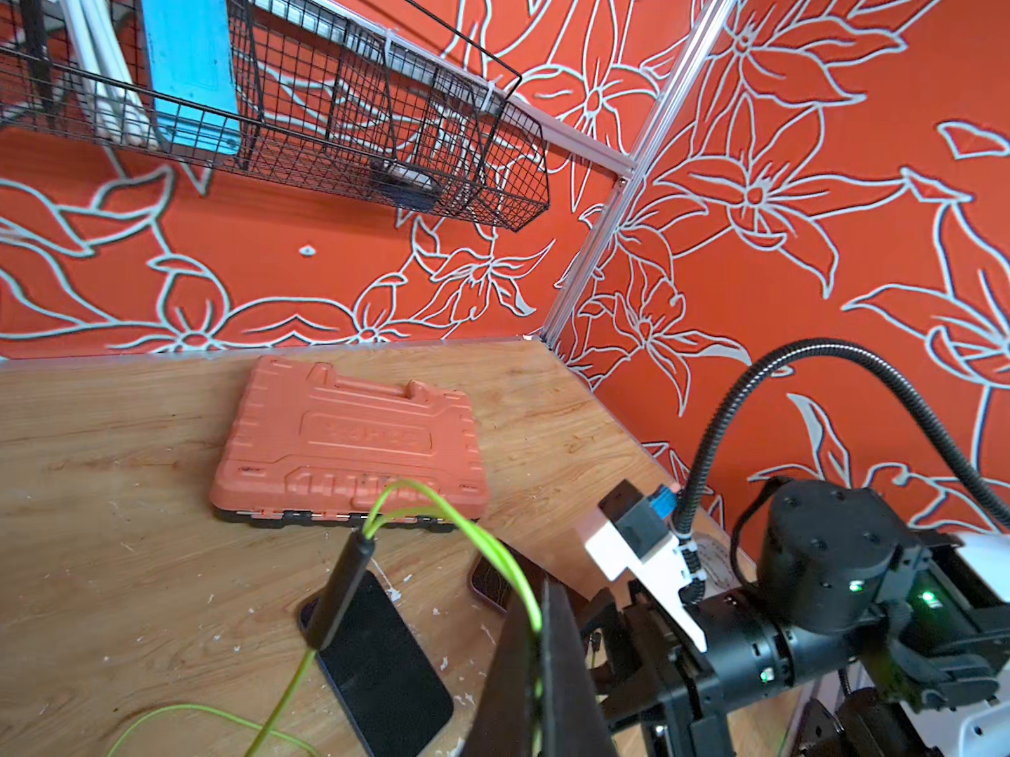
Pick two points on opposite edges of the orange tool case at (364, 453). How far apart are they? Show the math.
Physical span ~ 26.4 cm
Edge pixels: (229, 436), (484, 468)
Span in the image = sqrt((484 - 229)**2 + (468 - 436)**2) = 257 px
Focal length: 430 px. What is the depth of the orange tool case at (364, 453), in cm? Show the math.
Depth = focal length * physical span / span in the image = 430 * 26.4 / 257 = 44.2 cm
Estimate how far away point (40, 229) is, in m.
0.381
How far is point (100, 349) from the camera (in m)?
0.468
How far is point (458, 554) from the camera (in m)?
0.485
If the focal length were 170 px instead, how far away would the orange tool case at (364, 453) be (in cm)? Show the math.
Depth = focal length * physical span / span in the image = 170 * 26.4 / 257 = 17.5 cm
